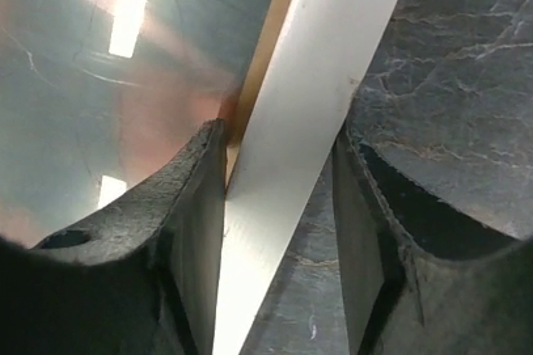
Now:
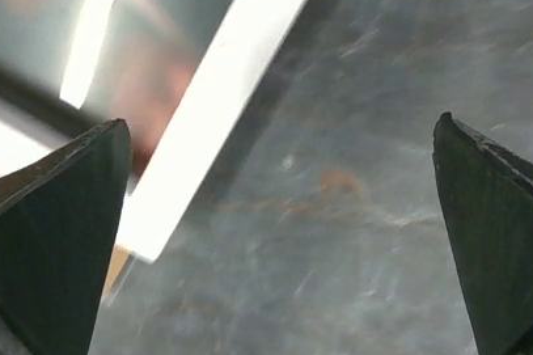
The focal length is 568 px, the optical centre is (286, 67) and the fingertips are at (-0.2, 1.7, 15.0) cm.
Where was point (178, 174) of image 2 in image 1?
[255, 257]
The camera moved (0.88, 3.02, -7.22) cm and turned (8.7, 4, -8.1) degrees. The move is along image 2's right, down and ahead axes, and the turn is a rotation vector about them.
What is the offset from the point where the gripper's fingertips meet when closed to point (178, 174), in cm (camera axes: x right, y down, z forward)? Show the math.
Match in image 1: (255, 257)
Lens distortion: small
Corrected for the turn = (255, 257) rotated by (-8.7, -4, 8.1) degrees = (177, 351)
Shift in y = 351 − 174 = 177 px
Pixels from centre = 351 − 67 = 284 px
Depth = (focal length × move down − pixels from centre × move ahead) ÷ shift = (568 × 3.02 − 284 × (-7.22)) ÷ 177 = (1715.36 − (-2050.48)) ÷ 177 = 3765.84 ÷ 177 = 21.3 cm
Right of the camera = (x − centre x) × depth ÷ focal length = (178 − 286) × 21.3 ÷ 568 = -4.0 cm
Down from the camera = (y − centre y) × depth ÷ focal length = (174 − 67) × 21.3 ÷ 568 = 4.0 cm
From the fingertips = (right, down, depth) − fingertips = (-4.0, 4.0, 21.3) − (-0.2, 1.7, 15.0) = (-3.8, 2.3, 6.3) cm
Is that point where the fingertips would close? no
